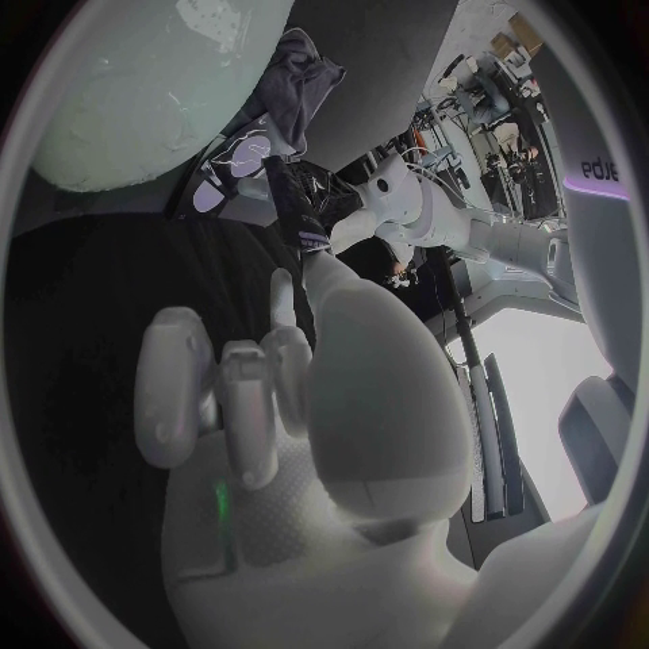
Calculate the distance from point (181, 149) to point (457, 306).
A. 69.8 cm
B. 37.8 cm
A

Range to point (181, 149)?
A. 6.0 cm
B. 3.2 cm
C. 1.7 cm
A

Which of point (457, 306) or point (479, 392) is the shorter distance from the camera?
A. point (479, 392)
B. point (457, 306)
A

